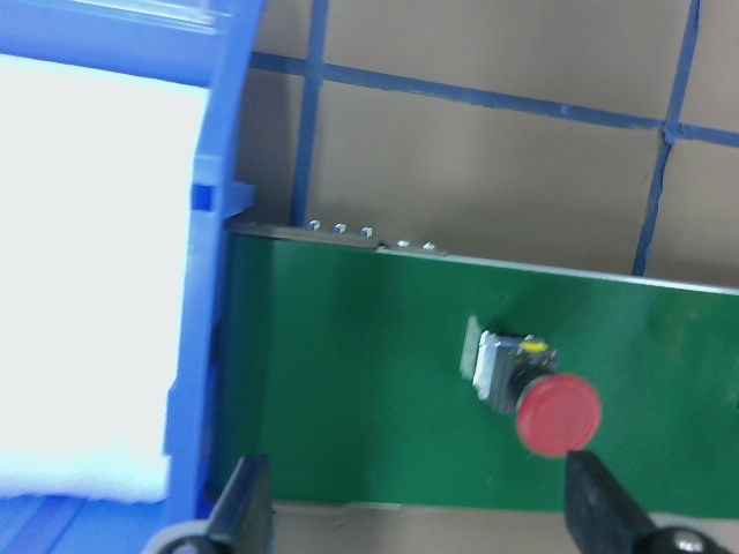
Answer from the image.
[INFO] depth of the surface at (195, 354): 21.8 cm
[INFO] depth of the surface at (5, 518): 31.0 cm
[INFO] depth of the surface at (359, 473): 30.5 cm
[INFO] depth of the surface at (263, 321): 28.4 cm
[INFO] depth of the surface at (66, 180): 29.9 cm
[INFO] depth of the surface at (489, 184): 36.0 cm
